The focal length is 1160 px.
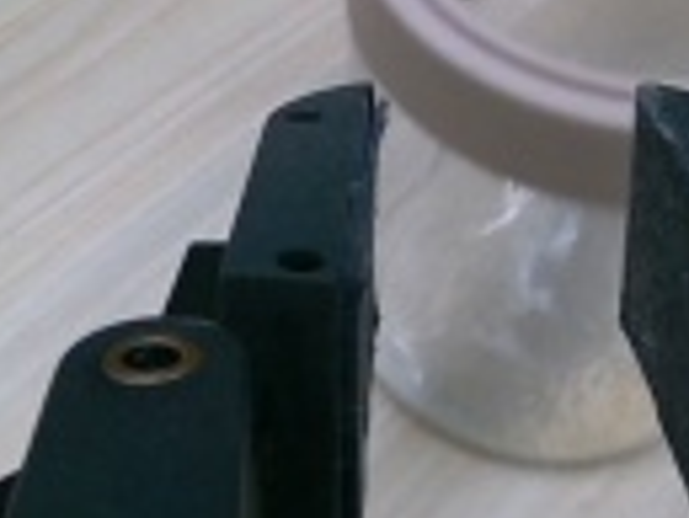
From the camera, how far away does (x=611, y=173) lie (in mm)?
146

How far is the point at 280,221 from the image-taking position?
8.3 centimetres

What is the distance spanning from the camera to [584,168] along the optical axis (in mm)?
146

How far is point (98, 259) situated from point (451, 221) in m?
0.087

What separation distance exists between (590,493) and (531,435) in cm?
1.5

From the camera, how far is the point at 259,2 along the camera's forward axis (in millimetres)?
285

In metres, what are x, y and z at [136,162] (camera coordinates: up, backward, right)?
(0.021, -0.254, -0.044)

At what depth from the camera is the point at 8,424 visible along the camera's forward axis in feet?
0.712

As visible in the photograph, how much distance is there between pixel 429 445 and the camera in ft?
0.708

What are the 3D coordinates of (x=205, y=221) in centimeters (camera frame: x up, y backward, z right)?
(0.8, -24.5, -2.8)

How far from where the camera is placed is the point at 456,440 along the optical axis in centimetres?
21.6

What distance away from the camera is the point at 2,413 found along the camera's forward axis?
0.715 feet

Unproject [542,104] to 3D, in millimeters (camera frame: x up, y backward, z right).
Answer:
(19, -141, 25)

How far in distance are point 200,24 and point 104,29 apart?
0.023 m

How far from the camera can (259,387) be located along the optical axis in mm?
79

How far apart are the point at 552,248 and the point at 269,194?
99 millimetres
